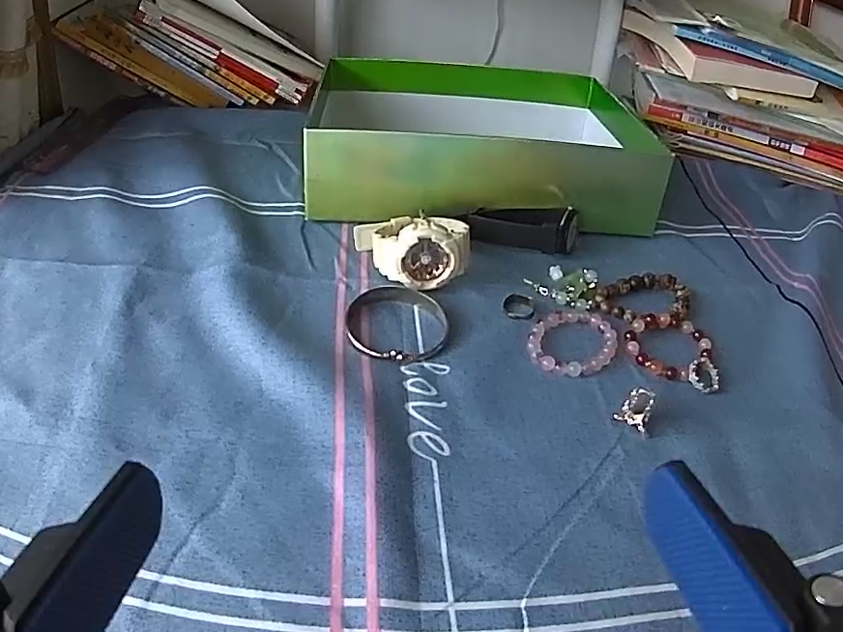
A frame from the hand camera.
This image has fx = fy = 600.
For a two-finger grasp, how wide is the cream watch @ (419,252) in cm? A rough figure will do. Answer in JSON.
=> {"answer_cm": 6}
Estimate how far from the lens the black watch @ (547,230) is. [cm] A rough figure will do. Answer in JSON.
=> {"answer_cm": 40}
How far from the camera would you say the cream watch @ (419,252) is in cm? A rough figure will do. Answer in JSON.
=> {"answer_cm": 36}
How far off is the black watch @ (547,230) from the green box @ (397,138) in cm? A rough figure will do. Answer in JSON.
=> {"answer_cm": 12}
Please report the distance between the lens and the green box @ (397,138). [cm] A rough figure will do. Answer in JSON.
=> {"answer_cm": 39}
